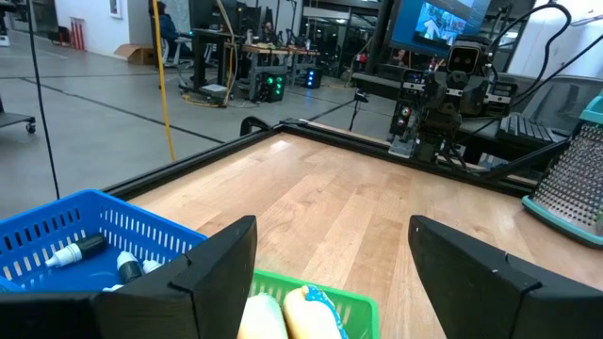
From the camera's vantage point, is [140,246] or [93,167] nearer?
[140,246]

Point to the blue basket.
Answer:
[75, 240]

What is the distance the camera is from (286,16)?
5298mm

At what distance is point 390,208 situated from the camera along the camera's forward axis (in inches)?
20.02

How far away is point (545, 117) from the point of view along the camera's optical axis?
4.418ft

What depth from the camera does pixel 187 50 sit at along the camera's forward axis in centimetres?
466.0

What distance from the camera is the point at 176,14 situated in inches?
173.30

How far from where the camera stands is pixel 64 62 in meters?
4.982

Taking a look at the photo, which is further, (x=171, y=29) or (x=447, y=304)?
(x=171, y=29)

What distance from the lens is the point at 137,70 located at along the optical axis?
17.283 ft

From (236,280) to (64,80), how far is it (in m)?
5.241

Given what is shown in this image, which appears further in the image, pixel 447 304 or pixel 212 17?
pixel 212 17

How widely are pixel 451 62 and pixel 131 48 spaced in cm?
640.4

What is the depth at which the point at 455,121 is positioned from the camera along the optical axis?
25.96 inches

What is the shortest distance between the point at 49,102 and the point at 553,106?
4.273 metres

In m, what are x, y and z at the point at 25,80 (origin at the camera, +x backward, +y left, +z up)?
(-3.683, 3.385, 1.126)

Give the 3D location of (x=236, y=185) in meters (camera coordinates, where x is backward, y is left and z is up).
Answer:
(-0.495, 0.110, -0.021)

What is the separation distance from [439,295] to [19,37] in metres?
7.721
